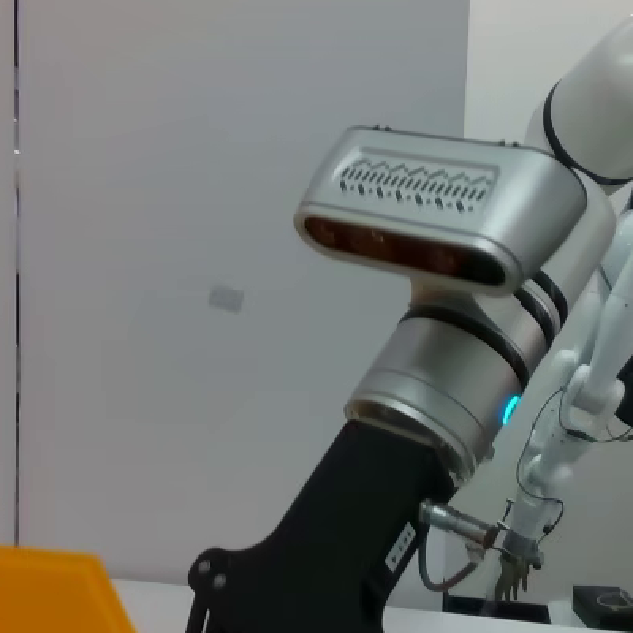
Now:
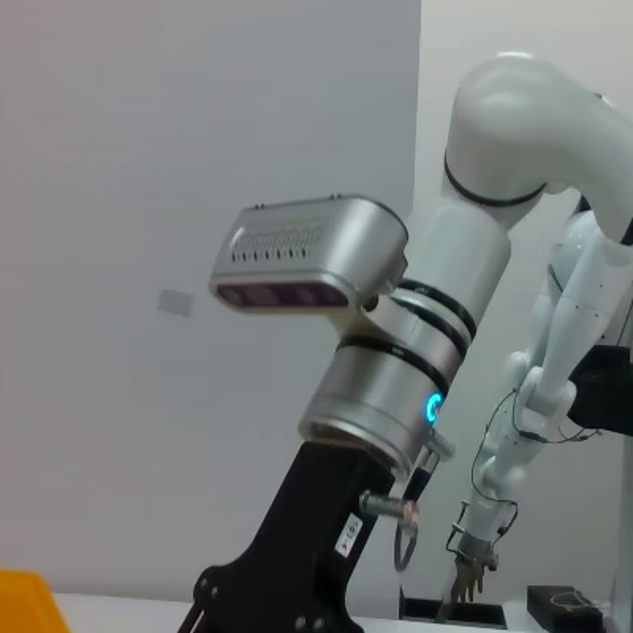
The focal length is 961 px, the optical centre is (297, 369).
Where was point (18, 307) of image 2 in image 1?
[74, 302]
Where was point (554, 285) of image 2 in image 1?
[603, 283]
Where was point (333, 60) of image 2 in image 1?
[382, 61]
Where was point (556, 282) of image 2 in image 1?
[605, 280]
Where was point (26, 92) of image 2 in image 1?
[83, 94]
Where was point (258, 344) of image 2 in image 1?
[306, 339]
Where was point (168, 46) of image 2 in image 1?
[221, 48]
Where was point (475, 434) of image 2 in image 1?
[521, 432]
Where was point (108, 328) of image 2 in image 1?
[160, 323]
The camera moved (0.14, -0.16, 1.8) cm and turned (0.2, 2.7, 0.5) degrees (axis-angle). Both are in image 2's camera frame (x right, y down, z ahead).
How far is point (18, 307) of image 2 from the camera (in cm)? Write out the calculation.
In image 1: (74, 302)
Lens distortion: small
With the camera's turn undone = (74, 302) rotated by (-0.2, -2.7, -0.5) degrees = (25, 307)
Shift in x = 25 - 18 = 7 px, too small to triangulate
Estimated depth: about 86.1 cm
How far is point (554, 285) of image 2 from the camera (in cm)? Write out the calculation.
In image 1: (603, 283)
Lens distortion: small
With the camera's turn undone = (603, 283) rotated by (-0.2, -2.7, -0.5) degrees = (553, 285)
Shift in x = 553 - 554 = -1 px, too small to triangulate
Estimated depth: about 206.3 cm
